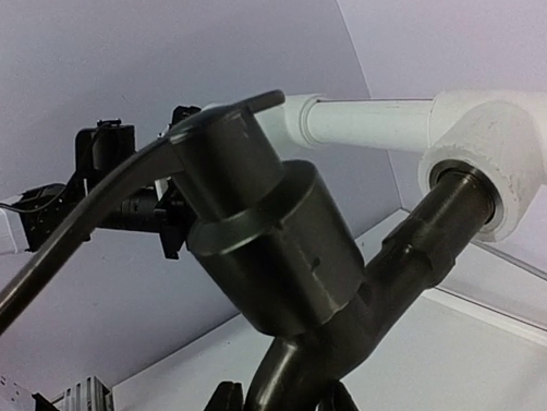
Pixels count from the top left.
Q: How far is the white tee fitting at (501, 159) away from the small black tap at (306, 273)? Answer in mm. No need to be exact.
A: 69 mm
Q: Quick one: depth of the white tee fitting at (501, 159)? Answer in mm. No need to be exact.
A: 92 mm
Q: Is it the case that the spot at (165, 397) is closer to the camera than the small black tap at (306, 273)? Answer yes or no.
A: No
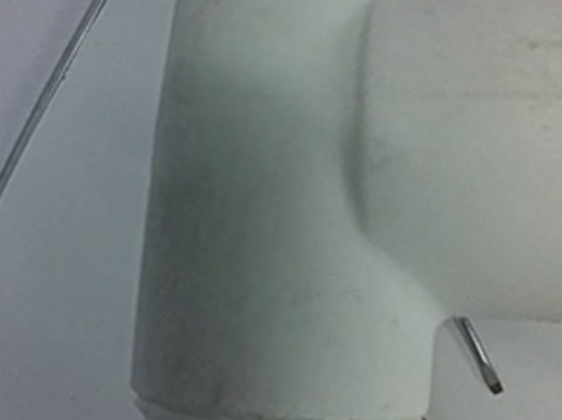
Q: How far is the tee at (293, 142) away from the spot at (58, 75)? Answer in mm. No need to be exact.
A: 581 mm
Q: Quick one: depth of the spot at (58, 75)? Answer in mm. No need to be exact.
A: 587 mm
Q: Is it the case that the spot at (230, 172) is closer to the camera than the spot at (109, 359)? Answer yes or no.
A: Yes
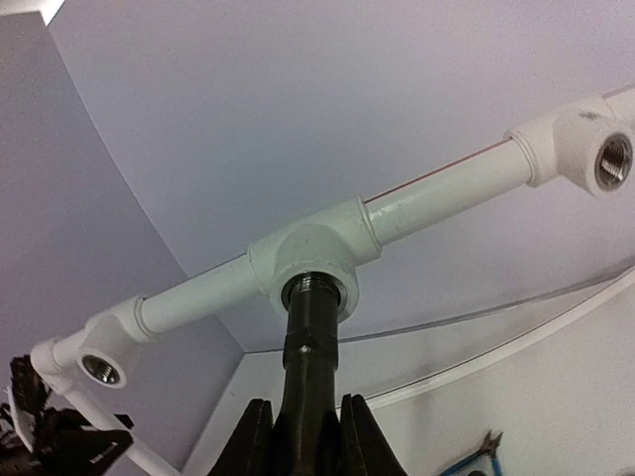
Q: How far is the white tee at (313, 250) away from the spot at (223, 199)? Answer in mm. No need to be exact.
A: 494 mm
Q: Quick one: depth of the white tee at (313, 250)? Answer in mm. No need to be exact.
A: 143 mm
